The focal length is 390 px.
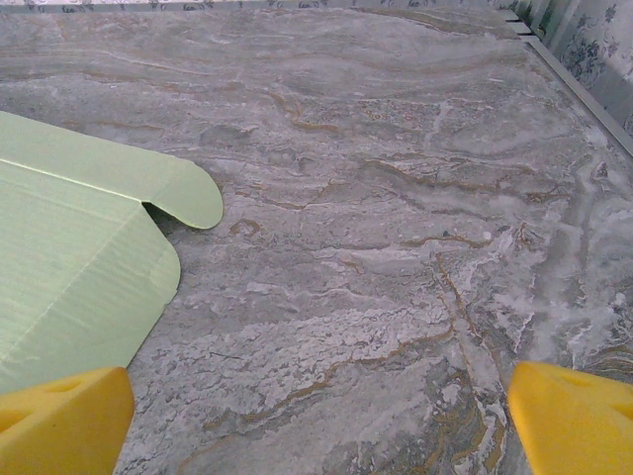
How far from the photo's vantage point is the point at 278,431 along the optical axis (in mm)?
140

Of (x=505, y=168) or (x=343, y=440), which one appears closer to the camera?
(x=343, y=440)

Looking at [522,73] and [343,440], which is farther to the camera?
[522,73]

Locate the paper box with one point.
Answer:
(78, 266)

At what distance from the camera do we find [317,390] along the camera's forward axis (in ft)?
0.490

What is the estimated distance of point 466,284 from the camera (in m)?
0.180

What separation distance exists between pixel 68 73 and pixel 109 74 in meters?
0.030

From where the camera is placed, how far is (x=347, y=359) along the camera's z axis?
0.515 ft

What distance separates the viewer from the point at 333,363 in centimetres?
15.6

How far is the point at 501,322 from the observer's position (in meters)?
0.169

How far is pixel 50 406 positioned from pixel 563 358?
0.176m

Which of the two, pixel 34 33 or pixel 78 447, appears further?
pixel 34 33

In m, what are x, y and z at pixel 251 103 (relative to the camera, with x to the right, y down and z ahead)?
(-0.046, -0.093, 0.266)

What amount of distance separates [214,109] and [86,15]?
0.199 m

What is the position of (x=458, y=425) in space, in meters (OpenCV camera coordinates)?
(0.052, 0.070, 0.143)

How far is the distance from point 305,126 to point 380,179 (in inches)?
2.59

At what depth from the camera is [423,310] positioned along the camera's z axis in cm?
17.1

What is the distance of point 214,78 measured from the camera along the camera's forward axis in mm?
284
